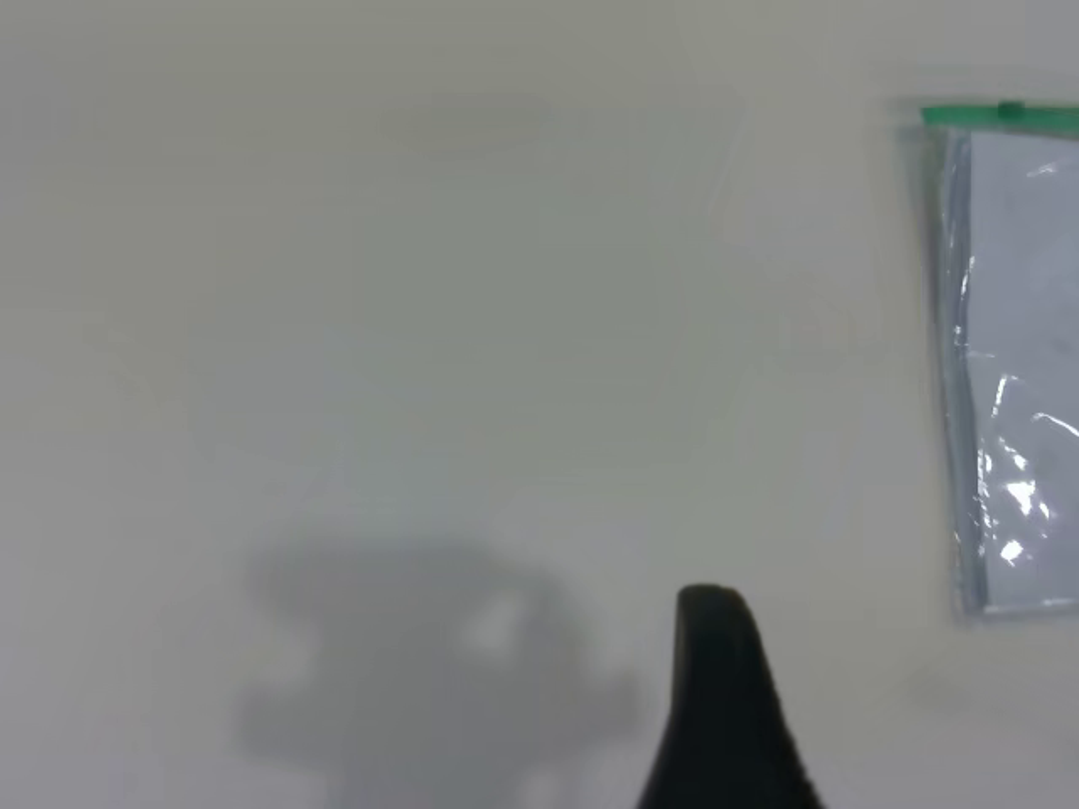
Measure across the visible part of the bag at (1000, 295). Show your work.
True span ~ 24.7 cm
Opposite edges: (1000, 103), (1000, 616)
Span in pixels = 616 - 103 = 513 px
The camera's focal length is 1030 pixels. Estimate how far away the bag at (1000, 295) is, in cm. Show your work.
Distance from the camera = focal length * true span / span in pixels = 1030 * 24.7 / 513 = 49.6 cm
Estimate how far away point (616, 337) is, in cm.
47.4
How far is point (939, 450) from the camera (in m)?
0.474
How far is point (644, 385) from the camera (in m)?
0.471
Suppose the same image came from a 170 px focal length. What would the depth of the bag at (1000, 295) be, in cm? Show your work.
Distance from the camera = focal length * true span / span in pixels = 170 * 24.7 / 513 = 8.2 cm
